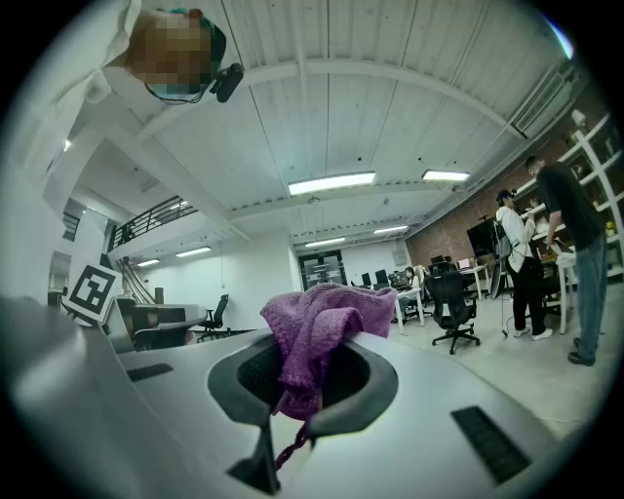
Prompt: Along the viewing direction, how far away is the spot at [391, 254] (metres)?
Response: 5.20

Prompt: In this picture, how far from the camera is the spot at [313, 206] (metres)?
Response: 3.02

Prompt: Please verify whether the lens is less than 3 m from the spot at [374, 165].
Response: yes

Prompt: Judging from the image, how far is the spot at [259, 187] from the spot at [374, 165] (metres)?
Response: 1.89

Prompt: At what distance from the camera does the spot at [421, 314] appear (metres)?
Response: 2.23

